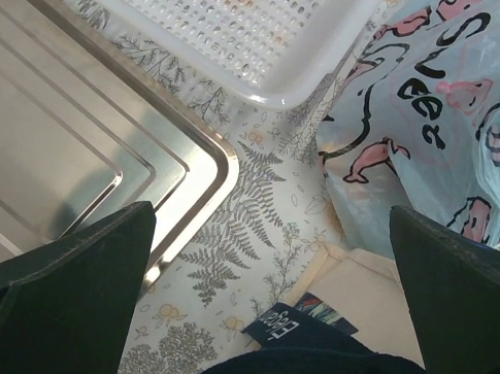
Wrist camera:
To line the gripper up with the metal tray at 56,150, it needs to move 20 centimetres to the left.
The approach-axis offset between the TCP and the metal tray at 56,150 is 16 centimetres.
